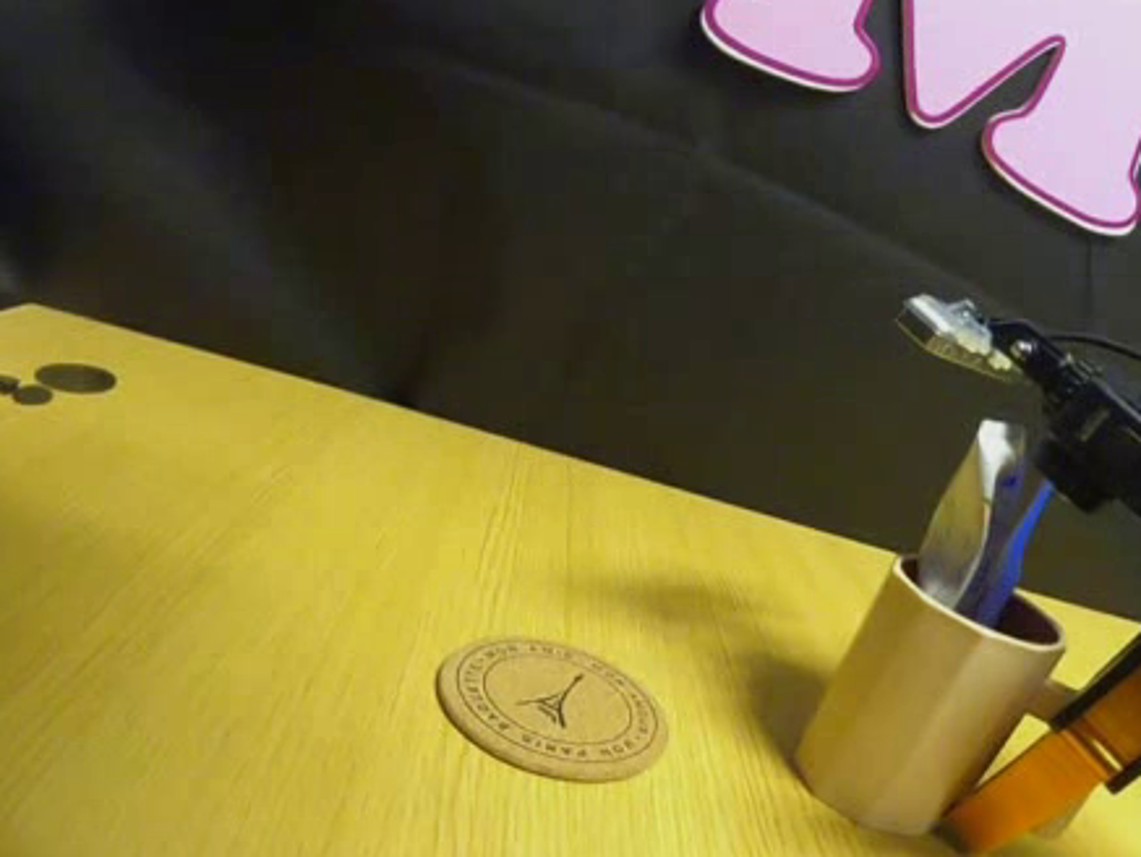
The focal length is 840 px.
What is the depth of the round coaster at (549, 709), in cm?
31.8
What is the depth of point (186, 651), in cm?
24.3
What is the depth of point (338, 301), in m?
0.503
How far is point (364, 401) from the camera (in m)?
0.545
